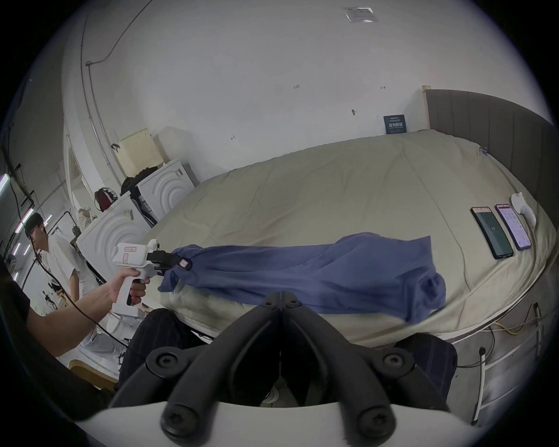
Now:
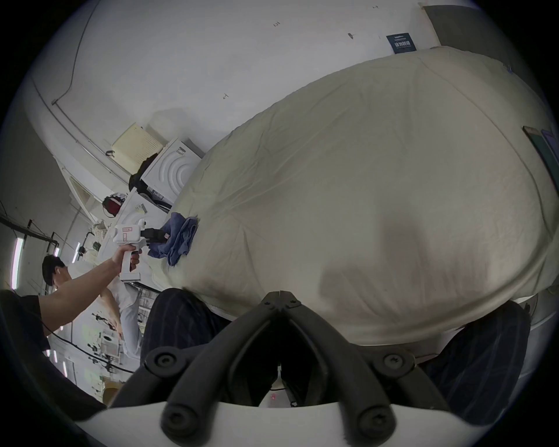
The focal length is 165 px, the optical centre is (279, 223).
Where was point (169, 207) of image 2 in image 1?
[155, 222]
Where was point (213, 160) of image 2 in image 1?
[208, 194]
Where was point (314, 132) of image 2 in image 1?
[299, 202]
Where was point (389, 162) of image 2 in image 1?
[343, 237]
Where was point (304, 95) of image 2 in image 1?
[300, 160]
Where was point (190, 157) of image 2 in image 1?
[185, 182]
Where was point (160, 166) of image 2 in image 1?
[157, 180]
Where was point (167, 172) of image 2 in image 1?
[161, 188]
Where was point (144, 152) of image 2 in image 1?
[146, 161]
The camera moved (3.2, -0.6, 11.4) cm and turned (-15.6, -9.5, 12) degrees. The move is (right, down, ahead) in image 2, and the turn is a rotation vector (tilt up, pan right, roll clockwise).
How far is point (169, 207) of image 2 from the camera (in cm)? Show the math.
Match in image 1: (155, 222)
Lens distortion: too large to triangulate
Depth by eye: about 115.4 cm
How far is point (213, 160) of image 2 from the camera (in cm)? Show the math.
Match in image 1: (208, 194)
Lens distortion: too large to triangulate
Depth by eye: about 87.5 cm
